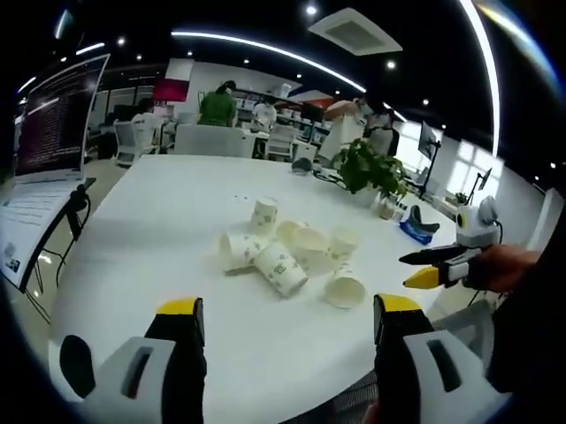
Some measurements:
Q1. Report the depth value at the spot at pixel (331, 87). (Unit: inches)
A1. Depth: 193.5in.

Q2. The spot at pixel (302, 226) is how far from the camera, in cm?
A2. 43.2cm from the camera.

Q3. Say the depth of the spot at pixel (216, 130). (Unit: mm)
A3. Maybe 1026mm.

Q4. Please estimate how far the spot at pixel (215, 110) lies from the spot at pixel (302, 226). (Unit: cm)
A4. Around 212.4cm, point to point.

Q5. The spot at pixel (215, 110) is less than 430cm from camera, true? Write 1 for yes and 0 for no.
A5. 1

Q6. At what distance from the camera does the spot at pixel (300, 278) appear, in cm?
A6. The camera is 30.6cm from the spot at pixel (300, 278).

